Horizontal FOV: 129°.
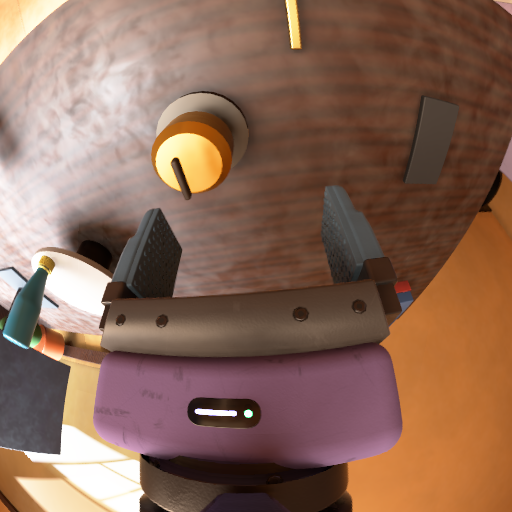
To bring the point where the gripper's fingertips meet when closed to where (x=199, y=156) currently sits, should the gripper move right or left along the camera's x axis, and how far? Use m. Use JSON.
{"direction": "left", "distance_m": 0.036}

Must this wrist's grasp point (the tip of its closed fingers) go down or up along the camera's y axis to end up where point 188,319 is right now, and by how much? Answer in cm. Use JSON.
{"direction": "down", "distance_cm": 4.0}

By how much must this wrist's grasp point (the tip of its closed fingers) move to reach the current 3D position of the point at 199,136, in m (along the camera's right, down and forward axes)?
(-0.034, -0.065, 0.014)

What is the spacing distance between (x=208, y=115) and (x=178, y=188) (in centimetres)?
6.7

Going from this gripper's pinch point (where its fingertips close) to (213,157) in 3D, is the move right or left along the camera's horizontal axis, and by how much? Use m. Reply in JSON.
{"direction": "left", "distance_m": 0.025}

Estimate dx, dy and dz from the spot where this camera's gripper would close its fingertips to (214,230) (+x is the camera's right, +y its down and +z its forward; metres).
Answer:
(-0.052, -0.015, 0.186)

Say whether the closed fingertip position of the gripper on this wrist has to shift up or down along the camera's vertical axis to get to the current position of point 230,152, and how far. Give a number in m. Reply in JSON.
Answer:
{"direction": "up", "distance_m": 0.060}

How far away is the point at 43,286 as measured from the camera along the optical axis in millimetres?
209

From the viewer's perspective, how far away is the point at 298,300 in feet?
0.214

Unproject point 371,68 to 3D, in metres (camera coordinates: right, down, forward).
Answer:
(0.111, -0.180, 0.145)

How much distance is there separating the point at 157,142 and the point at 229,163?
60 millimetres

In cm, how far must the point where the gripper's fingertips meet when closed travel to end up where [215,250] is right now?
22.7

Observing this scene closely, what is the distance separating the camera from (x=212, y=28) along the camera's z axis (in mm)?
121

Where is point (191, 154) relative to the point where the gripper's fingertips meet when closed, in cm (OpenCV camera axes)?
(-4.2, -5.6, 2.5)

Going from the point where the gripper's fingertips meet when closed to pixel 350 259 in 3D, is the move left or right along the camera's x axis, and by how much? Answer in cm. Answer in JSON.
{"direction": "right", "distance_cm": 4.4}

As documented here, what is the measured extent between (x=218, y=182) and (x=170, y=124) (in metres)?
0.063

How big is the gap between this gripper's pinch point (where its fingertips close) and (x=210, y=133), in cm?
7.5

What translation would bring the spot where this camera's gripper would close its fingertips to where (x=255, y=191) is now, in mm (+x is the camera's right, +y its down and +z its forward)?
(6, -57, 137)

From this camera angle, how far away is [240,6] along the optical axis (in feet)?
0.346

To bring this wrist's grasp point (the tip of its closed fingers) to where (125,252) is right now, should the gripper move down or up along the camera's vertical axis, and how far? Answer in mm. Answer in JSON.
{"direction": "down", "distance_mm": 19}
